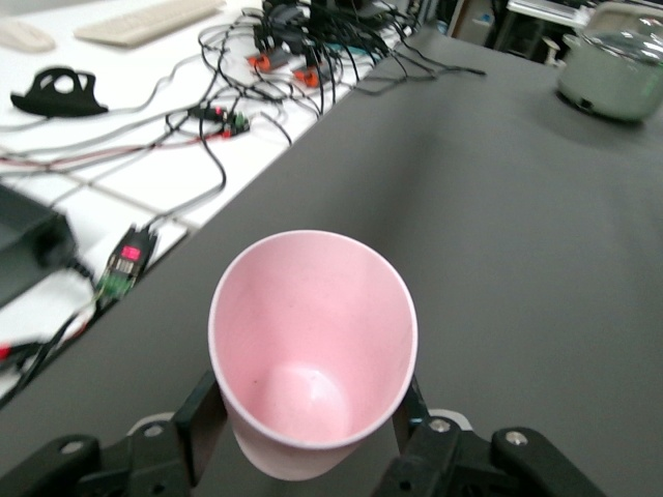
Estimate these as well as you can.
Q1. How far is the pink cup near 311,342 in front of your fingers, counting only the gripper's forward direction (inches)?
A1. 0.8

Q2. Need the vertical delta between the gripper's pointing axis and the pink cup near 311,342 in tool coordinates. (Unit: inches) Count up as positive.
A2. 0.8

